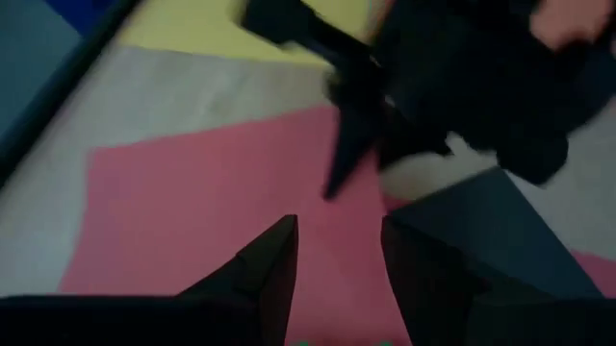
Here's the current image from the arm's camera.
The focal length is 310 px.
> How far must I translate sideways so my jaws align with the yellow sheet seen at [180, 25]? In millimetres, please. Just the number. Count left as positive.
+180
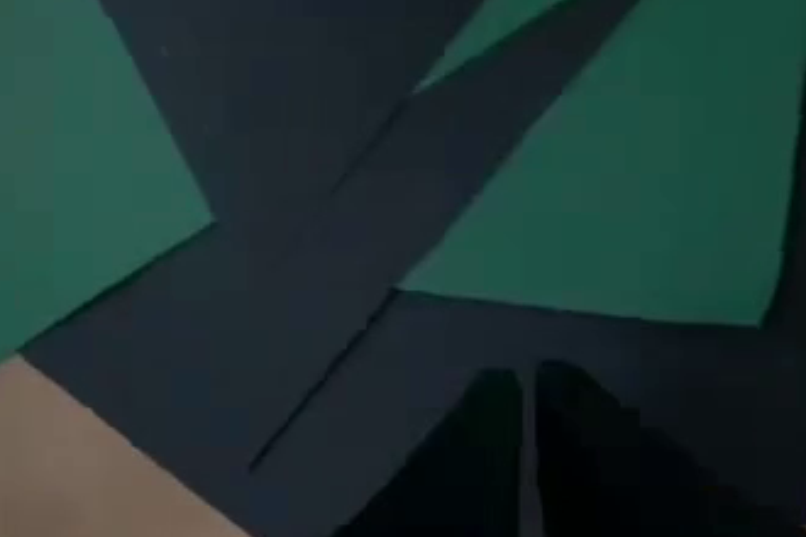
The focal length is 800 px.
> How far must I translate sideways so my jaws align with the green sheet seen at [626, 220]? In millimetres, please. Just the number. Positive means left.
-19
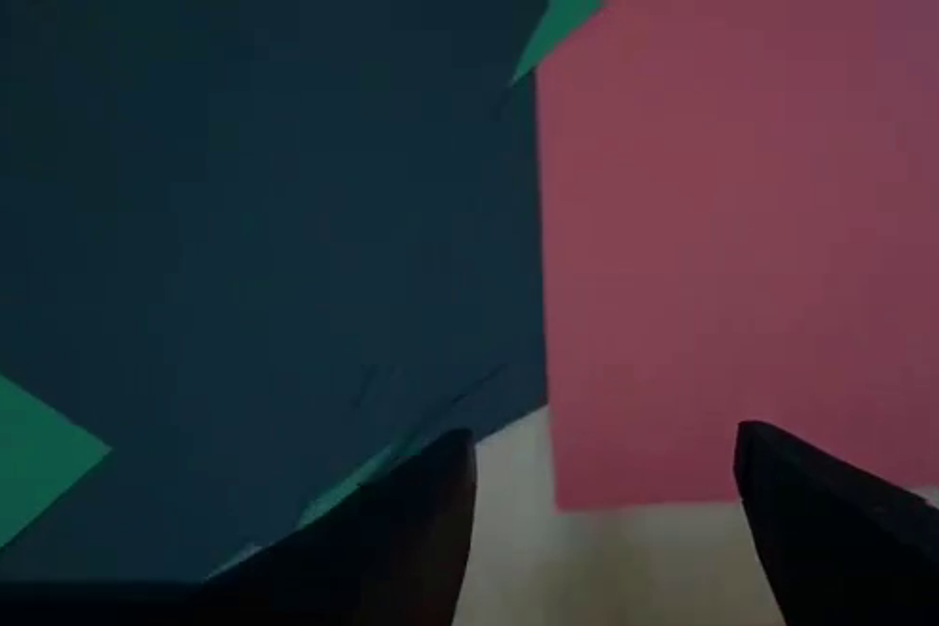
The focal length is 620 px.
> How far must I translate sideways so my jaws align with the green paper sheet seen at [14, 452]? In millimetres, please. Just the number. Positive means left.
+187
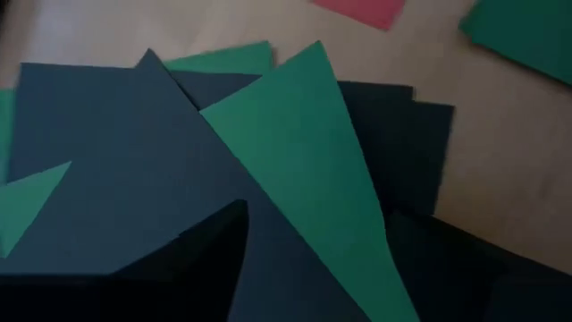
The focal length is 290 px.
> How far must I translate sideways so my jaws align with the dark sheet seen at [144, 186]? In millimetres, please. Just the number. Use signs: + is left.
+95
